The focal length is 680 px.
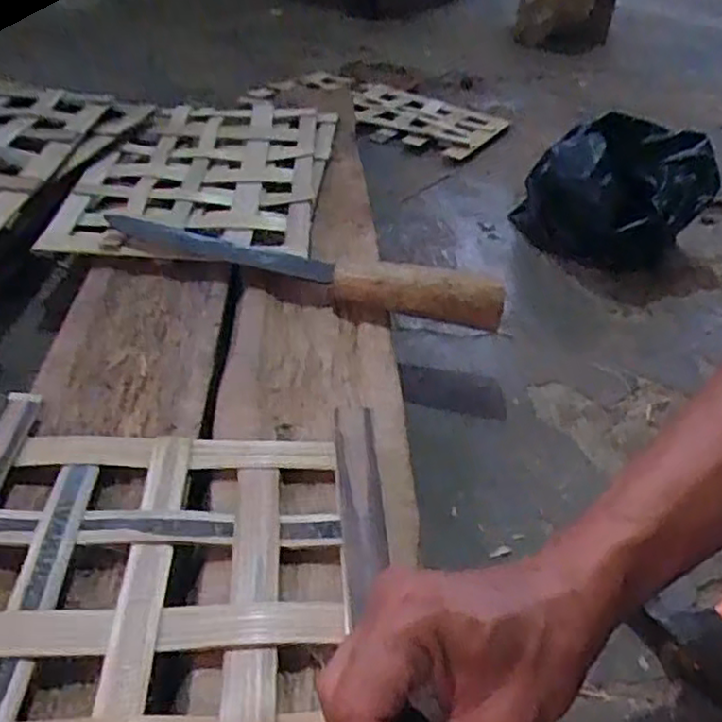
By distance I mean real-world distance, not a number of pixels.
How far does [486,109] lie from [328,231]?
2.211ft

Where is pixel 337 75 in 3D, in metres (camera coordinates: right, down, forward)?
(-0.042, -0.514, 1.219)

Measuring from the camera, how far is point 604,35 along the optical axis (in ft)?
5.57

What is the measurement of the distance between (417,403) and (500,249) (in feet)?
0.99

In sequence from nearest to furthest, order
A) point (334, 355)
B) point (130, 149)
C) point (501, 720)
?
point (501, 720), point (334, 355), point (130, 149)

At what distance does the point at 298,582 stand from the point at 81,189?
45.8 centimetres

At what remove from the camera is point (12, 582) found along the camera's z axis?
33.1 centimetres

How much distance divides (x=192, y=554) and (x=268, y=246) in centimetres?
29.6

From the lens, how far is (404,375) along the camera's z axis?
556mm

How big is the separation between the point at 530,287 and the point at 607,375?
15.3cm

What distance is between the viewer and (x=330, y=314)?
52.1 cm

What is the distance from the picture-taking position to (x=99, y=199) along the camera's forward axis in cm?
62.6

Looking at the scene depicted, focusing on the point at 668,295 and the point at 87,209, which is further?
the point at 668,295

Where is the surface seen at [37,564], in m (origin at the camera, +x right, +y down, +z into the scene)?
(-0.154, 0.097, 0.322)

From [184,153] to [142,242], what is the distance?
0.695 feet

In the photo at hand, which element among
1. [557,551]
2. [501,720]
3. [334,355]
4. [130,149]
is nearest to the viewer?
[501,720]

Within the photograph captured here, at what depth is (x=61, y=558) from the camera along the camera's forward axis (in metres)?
0.33

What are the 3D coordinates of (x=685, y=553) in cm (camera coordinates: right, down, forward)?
(13.3, 7.9, 27.9)

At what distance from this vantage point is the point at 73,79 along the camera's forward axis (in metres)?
1.17

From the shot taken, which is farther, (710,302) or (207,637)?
(710,302)

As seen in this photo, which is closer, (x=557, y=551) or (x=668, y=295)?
(x=557, y=551)

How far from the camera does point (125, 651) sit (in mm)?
294

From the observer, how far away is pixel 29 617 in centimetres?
29.9
